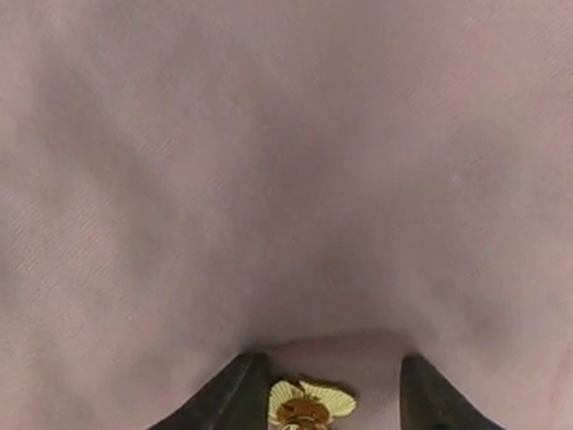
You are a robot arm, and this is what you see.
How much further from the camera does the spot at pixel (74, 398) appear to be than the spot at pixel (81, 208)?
About 1.0 inches.

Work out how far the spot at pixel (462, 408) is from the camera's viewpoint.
About 4.2 inches.

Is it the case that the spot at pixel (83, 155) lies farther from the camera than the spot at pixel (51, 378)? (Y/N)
N.

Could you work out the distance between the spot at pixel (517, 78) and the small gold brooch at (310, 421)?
About 3.1 inches.

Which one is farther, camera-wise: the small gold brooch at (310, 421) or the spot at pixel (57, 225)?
The small gold brooch at (310, 421).

